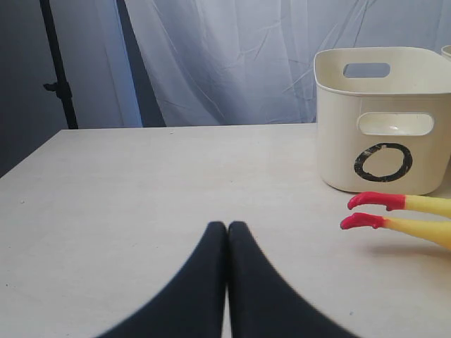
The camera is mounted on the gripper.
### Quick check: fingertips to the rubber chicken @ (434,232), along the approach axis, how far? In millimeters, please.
199 mm

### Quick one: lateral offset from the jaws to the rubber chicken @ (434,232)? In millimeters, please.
right: 208 mm

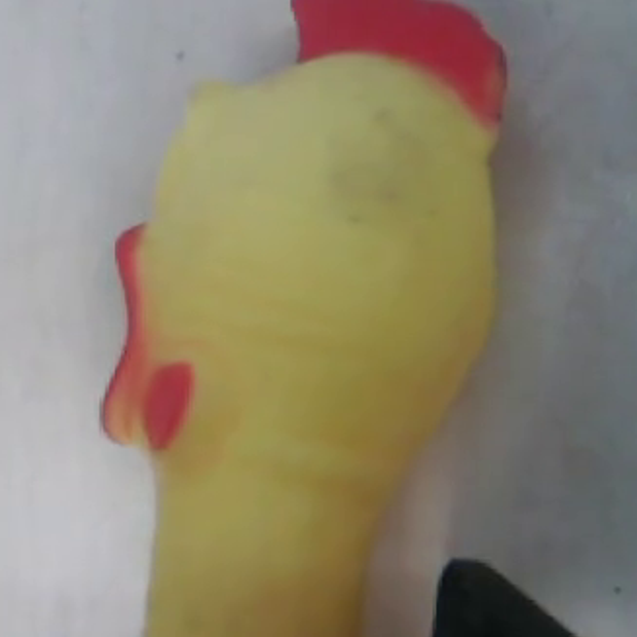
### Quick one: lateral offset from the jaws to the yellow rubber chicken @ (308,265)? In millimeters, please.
right: 11 mm

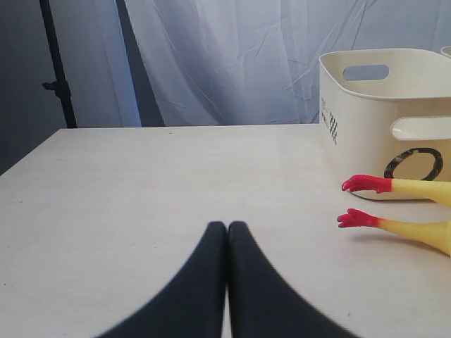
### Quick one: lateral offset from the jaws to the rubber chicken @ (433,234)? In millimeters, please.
right: 206 mm

